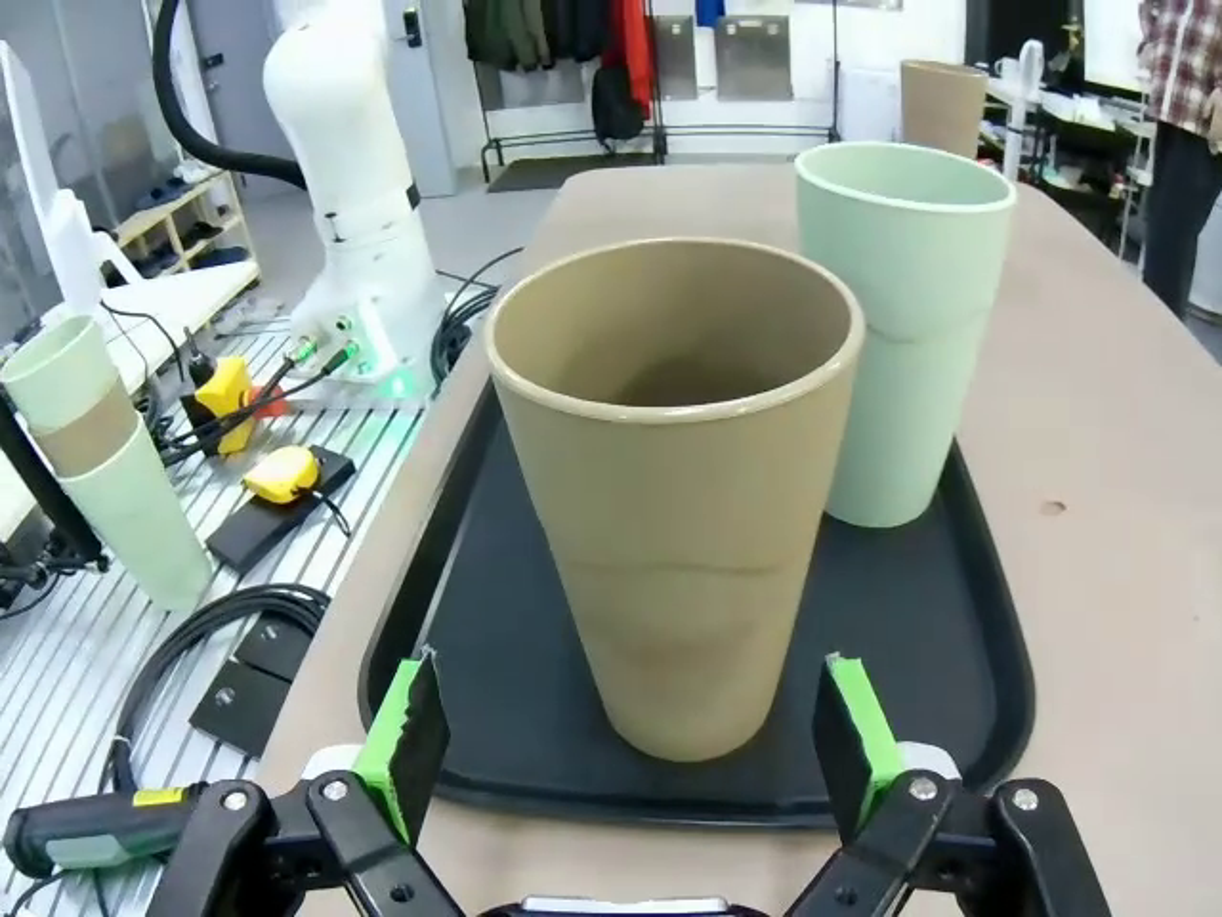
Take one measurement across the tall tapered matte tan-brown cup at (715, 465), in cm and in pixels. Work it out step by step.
Real span: about 13.2 cm
Endpoints: (641, 242), (782, 665)
Span in pixels = sqrt((782 - 641)^2 + (665 - 242)^2) = 446 px
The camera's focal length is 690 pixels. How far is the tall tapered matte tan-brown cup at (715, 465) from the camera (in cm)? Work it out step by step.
Depth = focal length * real span / span in pixels = 690 * 13.2 / 446 = 20.4 cm
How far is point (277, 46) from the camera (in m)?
0.476
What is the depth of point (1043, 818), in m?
0.076
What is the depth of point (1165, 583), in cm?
25.5
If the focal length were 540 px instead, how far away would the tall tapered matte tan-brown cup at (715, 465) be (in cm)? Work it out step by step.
Depth = focal length * real span / span in pixels = 540 * 13.2 / 446 = 16.0 cm
